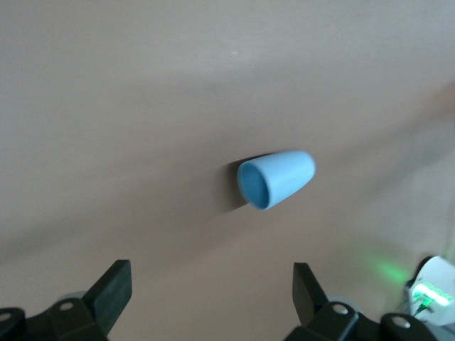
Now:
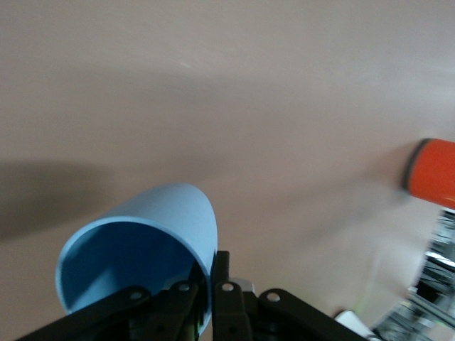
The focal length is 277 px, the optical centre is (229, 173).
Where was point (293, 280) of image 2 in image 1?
[369, 227]
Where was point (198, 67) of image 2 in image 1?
[244, 51]
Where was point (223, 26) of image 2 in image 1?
[257, 12]
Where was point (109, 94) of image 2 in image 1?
[186, 88]
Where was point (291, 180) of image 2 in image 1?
[345, 130]
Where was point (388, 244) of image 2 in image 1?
out of view
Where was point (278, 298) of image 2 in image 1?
on the gripper
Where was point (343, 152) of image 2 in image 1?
[393, 95]
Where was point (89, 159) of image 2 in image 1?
[181, 140]
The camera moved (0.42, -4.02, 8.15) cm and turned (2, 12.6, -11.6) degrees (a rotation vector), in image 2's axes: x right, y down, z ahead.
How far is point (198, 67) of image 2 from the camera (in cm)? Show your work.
Same point in image 1: (244, 51)
Lens distortion: small
Corrected for the turn = (244, 51) rotated by (-2, -12.6, 11.6) degrees = (206, 61)
Shift in x = 206 - 198 = 8 px, too small to triangulate
Depth ≈ 31.7 cm
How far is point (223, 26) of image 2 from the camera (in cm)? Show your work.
Same point in image 1: (257, 12)
Lens distortion: small
Corrected for the turn = (257, 12) rotated by (-2, -12.6, 11.6) degrees = (226, 29)
Shift in x = 226 - 223 = 3 px, too small to triangulate
Depth ≈ 31.8 cm
